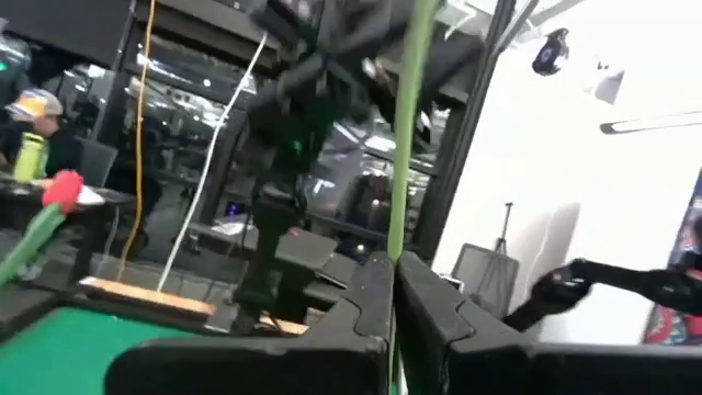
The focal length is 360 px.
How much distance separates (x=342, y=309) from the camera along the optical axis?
6.6 cm

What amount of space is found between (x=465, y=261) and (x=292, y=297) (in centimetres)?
247.8

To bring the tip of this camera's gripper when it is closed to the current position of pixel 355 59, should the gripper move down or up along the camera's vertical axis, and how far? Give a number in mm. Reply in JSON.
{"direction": "up", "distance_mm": 115}

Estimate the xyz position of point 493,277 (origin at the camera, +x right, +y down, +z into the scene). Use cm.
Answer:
(128.0, 69.7, 327.0)

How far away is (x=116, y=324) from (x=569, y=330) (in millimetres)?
3867

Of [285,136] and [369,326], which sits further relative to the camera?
[285,136]

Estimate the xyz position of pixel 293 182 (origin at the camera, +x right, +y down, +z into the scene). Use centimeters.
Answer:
(-6.2, -1.9, 36.3)

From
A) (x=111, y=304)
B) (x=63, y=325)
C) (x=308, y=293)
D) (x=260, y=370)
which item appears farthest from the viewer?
(x=308, y=293)

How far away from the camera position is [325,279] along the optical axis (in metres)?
1.228

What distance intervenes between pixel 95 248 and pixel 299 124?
8.867 ft

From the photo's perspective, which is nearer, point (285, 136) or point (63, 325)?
point (285, 136)

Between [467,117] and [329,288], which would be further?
[329,288]

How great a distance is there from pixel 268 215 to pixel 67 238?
122.33 inches

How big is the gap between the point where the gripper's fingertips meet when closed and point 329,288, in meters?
1.126

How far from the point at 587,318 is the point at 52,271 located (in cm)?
462.0

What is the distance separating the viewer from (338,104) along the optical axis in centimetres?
27.0

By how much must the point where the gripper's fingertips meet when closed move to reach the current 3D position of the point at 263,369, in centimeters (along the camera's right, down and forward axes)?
(-1.9, -0.3, -7.5)

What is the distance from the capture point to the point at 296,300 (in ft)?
3.902

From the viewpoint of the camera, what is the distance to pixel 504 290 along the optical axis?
3.244 metres

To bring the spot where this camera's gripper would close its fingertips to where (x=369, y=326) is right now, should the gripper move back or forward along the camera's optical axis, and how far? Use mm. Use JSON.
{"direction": "back", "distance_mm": 50}

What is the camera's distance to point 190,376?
0.116 feet

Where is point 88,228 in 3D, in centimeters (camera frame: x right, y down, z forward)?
(-173.8, 17.9, 230.2)

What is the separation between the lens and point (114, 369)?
0.116ft

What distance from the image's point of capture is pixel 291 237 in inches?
56.83

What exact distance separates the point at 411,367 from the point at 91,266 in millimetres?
2946

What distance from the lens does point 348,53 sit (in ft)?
0.779

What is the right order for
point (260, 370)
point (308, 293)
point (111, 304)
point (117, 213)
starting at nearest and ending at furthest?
point (260, 370)
point (111, 304)
point (308, 293)
point (117, 213)
